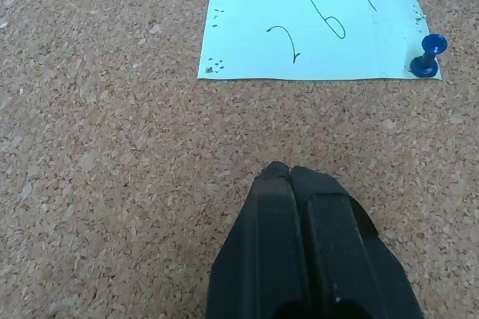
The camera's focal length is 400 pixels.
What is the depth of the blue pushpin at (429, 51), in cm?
11.3
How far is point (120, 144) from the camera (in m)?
0.117
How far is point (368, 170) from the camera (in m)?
0.108
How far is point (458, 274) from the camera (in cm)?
9.3
